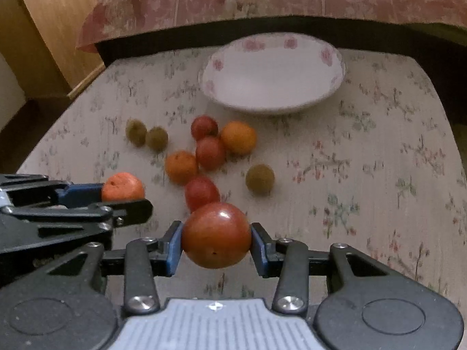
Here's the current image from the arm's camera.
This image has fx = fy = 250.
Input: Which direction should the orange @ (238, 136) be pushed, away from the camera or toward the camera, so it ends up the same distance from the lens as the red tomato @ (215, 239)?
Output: toward the camera
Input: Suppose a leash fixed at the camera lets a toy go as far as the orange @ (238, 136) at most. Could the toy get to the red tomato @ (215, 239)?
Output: yes
